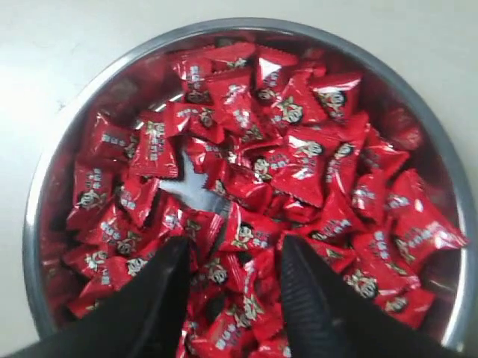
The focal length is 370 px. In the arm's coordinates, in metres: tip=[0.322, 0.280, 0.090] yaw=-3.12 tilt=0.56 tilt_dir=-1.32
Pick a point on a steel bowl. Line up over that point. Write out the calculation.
Steel bowl: at (138, 82)
Spot straight below the gripper: (254, 249)
Gap right in the image ≈ -0.074 m
Gap up in the image ≈ 0.100 m
Image right, in the arm's axes = (cos(yaw), sin(yaw)) = (cos(-3.12), sin(-3.12)) = (-1.000, -0.022)
Image up, in the arm's axes = (-sin(yaw), cos(yaw)) = (0.022, -1.000)
Move = gap right · image right + gap up · image up = -0.074 · (-1.000, -0.022) + 0.100 · (0.022, -1.000) = (0.076, -0.098) m
Target = tip + move = (0.322, 0.280) + (0.076, -0.098) = (0.398, 0.182) m
Distance to move = √(0.076² + (-0.098)²) = 0.124 m
Already lined up (within 0.02 m)? 0.124 ≥ 0.02, so no
